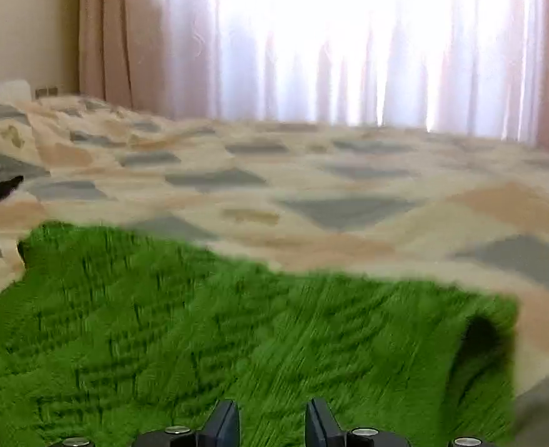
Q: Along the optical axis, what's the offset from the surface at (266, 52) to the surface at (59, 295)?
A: -64.3 inches
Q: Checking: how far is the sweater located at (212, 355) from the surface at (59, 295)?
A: 5.9 inches
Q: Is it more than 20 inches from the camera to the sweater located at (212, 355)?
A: No
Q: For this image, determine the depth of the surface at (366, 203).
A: 25.0 inches
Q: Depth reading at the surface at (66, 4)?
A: 82.3 inches
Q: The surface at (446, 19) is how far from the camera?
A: 67.5 inches
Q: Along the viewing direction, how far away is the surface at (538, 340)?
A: 11.9 inches
